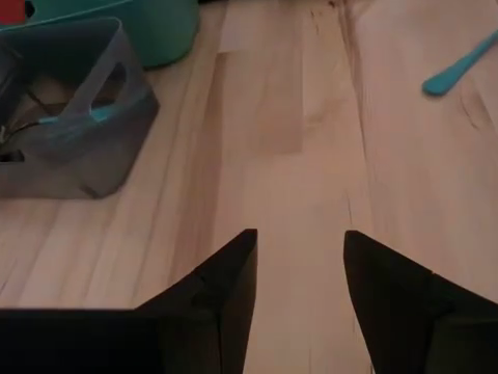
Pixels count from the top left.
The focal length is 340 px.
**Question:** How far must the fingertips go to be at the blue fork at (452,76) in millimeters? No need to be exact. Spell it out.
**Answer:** two hundred forty millimetres

